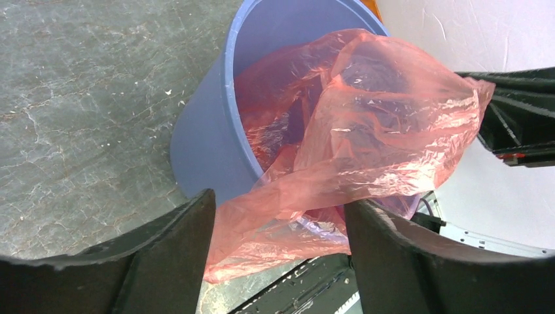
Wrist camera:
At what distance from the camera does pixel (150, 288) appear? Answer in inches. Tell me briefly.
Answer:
Depth: 2.9 inches.
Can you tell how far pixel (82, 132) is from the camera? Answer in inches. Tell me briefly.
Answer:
Estimated at 14.2 inches.
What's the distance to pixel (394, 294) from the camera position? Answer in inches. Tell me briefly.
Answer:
3.2 inches.
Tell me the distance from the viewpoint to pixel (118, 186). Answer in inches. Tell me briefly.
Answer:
The depth is 14.7 inches.
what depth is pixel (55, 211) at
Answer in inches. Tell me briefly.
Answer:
13.1 inches or so.
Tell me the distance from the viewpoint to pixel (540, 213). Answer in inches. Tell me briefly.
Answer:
Looks like 25.4 inches.
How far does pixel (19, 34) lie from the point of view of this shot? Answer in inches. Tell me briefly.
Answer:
Somewhere near 13.6 inches.
